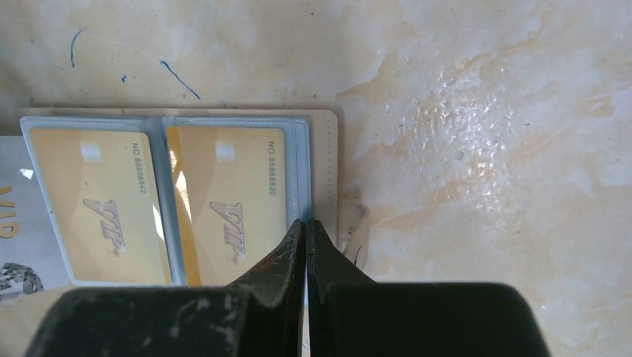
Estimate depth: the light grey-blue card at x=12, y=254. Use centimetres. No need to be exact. 16 cm or so.
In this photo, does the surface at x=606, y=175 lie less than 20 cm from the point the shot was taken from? yes
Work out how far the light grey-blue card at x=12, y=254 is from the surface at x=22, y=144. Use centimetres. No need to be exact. About 6 cm.
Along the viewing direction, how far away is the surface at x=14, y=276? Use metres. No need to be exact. Looks like 0.16 m.
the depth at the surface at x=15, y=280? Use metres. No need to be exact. That's 0.16 m.
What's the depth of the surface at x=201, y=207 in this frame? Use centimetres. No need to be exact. Looks like 15 cm.
